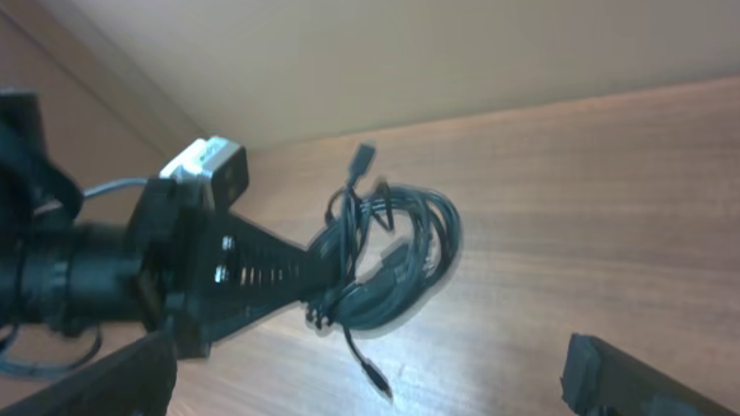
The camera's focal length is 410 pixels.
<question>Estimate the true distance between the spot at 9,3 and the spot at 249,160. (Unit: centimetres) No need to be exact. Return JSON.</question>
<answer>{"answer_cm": 50}</answer>
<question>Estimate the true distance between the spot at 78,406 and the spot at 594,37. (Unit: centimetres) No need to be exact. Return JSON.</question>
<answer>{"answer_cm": 54}</answer>
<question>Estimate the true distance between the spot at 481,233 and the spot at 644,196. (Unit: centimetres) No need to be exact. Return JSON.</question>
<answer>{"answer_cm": 16}</answer>
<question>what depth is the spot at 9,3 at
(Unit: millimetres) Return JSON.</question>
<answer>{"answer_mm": 743}</answer>
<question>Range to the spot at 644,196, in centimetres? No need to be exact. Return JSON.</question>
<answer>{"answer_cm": 38}</answer>
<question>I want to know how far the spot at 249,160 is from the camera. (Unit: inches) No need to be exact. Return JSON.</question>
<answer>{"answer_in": 37}</answer>
